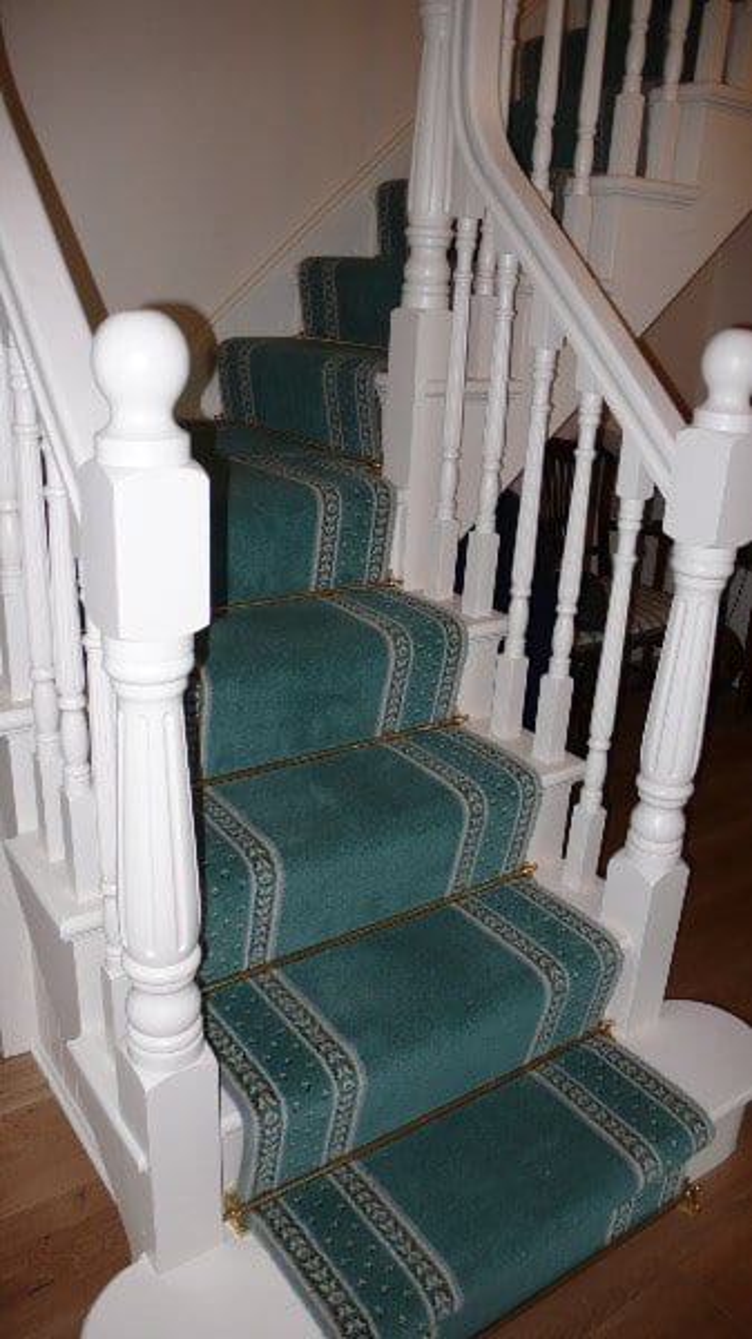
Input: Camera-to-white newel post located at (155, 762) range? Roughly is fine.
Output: It's 5 feet away.
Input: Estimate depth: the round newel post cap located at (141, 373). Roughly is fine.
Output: The depth is 4 feet.
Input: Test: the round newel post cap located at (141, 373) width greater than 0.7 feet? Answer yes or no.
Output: No
